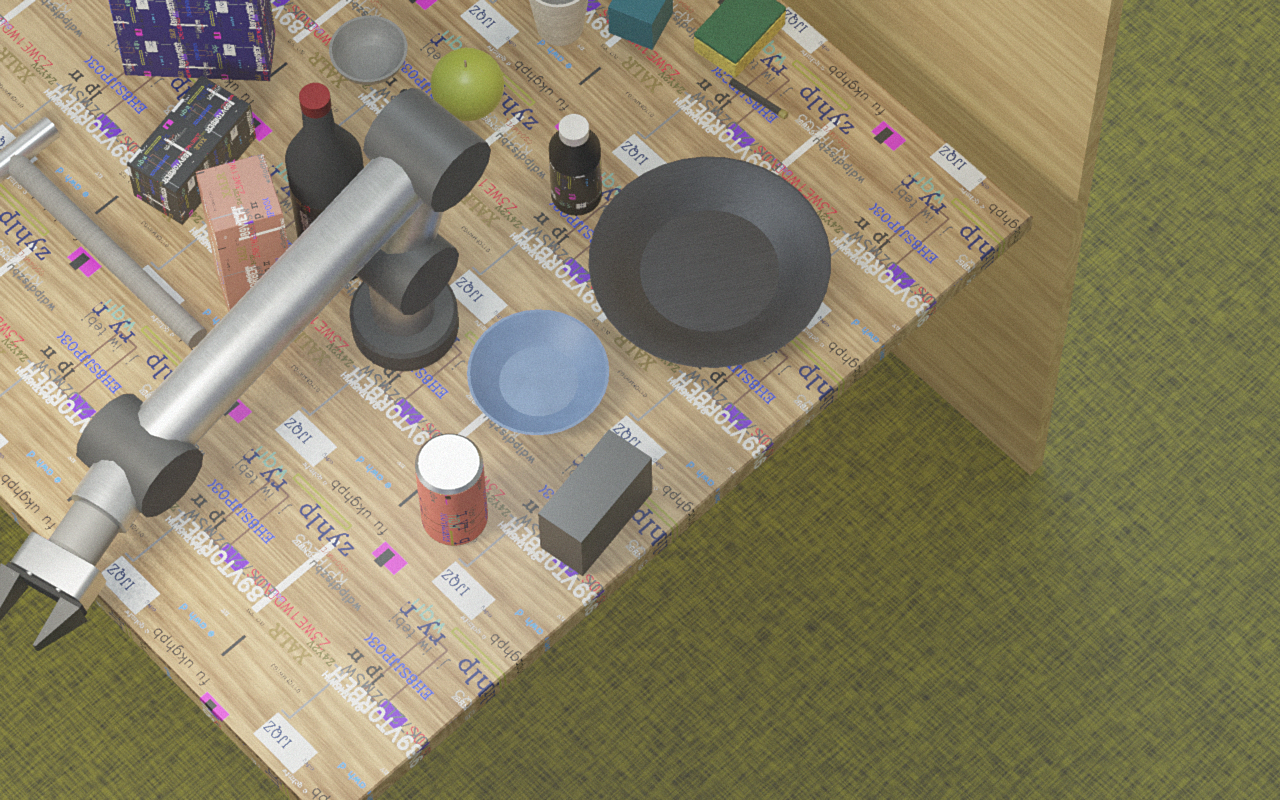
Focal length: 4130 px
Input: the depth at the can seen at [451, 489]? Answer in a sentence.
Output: The can seen at [451, 489] appears at a camera distance of 3.95 m.
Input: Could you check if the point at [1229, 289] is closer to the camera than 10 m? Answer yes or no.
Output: Yes
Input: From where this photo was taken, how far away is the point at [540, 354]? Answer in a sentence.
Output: The camera is separated from the point at [540, 354] by 4.15 m.
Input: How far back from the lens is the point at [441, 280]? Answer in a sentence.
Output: The point at [441, 280] has a depth from the camera of 4.05 m.
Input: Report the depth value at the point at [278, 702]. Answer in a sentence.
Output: The z-distance from the camera to the point at [278, 702] is 3.99 m.
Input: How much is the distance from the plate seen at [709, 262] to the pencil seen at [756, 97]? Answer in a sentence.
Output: In the real scene, the plate seen at [709, 262] and the pencil seen at [756, 97] are separated by 0.20 m, point to point.
